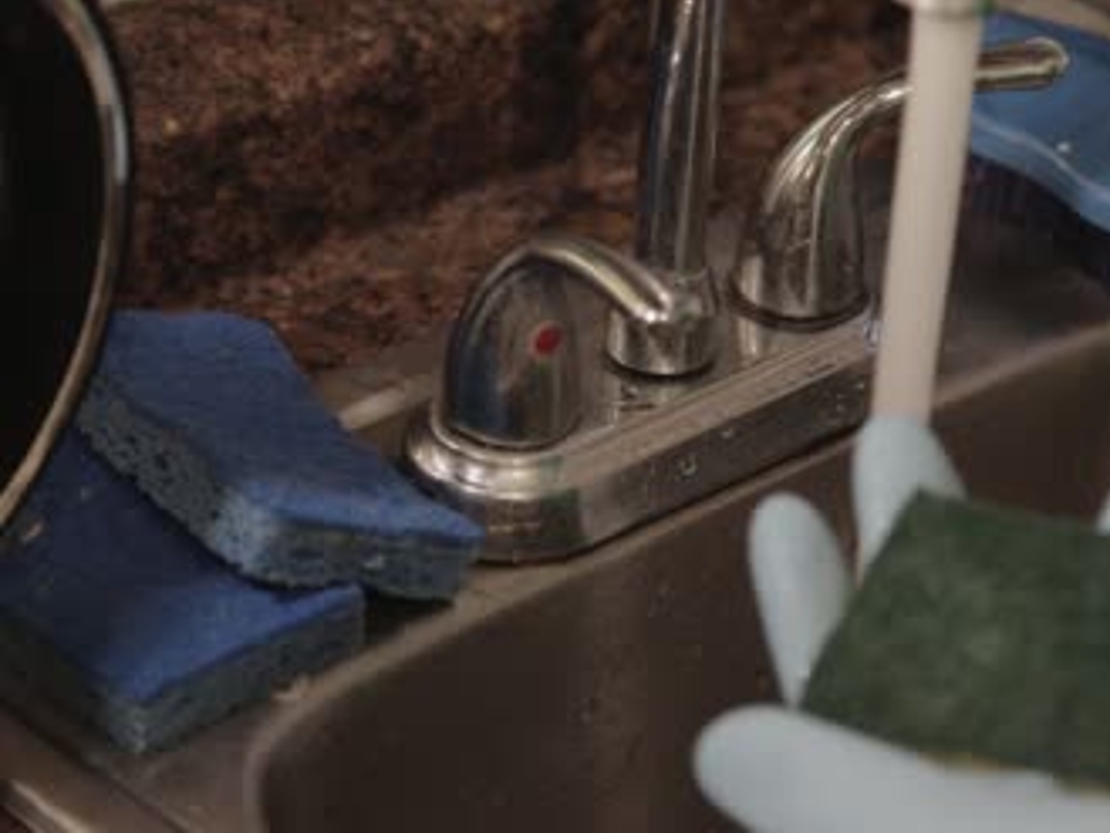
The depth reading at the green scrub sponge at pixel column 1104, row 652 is 838 millimetres.
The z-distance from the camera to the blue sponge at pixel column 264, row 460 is 1024 millimetres.
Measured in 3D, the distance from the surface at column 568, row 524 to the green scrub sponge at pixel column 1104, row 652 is 266 millimetres.
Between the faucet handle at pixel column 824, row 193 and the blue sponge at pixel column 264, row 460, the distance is 175 millimetres.
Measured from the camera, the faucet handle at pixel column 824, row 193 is 1118 millimetres away.
